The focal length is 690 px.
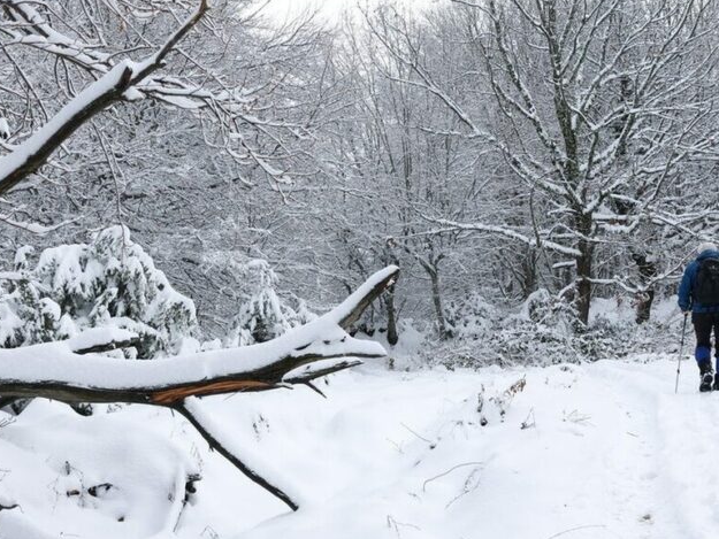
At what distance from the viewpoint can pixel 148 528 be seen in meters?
4.22

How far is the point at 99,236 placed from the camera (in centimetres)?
802

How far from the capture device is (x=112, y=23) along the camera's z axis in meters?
7.09

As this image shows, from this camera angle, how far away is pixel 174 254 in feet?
40.0

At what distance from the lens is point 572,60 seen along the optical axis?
15.4m

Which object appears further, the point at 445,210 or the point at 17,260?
the point at 445,210

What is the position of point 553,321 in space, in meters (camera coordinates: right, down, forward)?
(4.53, 1.22, 16.38)

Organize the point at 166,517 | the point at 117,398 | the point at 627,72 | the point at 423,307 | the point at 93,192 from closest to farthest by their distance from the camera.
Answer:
the point at 117,398 → the point at 166,517 → the point at 93,192 → the point at 627,72 → the point at 423,307

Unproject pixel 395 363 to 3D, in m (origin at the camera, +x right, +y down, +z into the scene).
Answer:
(0.99, 2.68, 19.52)

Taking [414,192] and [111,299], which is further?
[414,192]

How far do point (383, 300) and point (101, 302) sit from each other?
17.1m

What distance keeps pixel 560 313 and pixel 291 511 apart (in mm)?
12885

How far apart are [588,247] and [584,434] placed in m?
10.3

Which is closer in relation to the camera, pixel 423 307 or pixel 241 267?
pixel 241 267

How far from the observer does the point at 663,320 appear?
1809 centimetres

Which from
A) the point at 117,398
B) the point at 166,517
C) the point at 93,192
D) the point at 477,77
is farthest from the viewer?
the point at 477,77

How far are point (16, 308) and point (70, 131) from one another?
5.67 metres

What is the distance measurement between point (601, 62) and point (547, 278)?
409 inches

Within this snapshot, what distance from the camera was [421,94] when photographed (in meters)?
22.9

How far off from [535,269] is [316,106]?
528 inches

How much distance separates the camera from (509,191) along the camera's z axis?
22214mm

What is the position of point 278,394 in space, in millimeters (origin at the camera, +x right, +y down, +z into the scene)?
(-1055, 1635, 8853)

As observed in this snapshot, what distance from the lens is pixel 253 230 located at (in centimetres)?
1367
